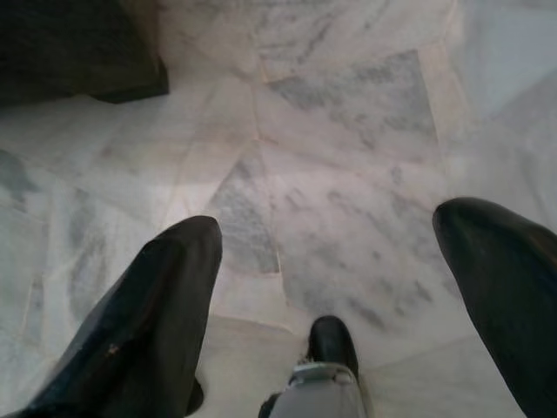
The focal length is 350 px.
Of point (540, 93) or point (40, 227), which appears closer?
point (540, 93)

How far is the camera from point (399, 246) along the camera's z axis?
0.61 metres

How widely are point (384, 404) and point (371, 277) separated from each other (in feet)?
0.71

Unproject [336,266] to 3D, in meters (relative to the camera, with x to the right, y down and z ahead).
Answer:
(0.103, 0.101, 0.624)

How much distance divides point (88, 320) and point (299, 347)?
60.9 centimetres

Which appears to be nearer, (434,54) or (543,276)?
(543,276)

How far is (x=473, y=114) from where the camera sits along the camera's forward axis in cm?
61.9

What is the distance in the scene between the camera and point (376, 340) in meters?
0.60

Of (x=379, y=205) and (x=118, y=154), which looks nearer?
(x=379, y=205)

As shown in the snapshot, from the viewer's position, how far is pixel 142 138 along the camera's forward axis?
73.3 centimetres

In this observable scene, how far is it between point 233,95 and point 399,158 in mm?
342

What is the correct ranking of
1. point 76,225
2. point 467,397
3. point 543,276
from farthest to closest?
point 76,225, point 467,397, point 543,276

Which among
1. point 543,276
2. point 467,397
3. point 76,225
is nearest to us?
point 543,276

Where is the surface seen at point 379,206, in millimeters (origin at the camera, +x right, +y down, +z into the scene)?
(182, -5, 624)

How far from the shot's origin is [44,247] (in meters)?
0.71

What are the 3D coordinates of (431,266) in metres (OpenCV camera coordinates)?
(0.265, 0.099, 0.602)

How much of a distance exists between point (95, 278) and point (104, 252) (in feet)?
0.17

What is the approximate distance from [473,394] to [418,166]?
0.40 meters

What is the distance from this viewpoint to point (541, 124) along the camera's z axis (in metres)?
0.60

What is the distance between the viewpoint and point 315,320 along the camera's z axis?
2.035 feet

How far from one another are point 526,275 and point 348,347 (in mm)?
567

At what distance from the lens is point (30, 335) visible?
69.8cm

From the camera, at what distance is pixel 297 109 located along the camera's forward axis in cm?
66.3
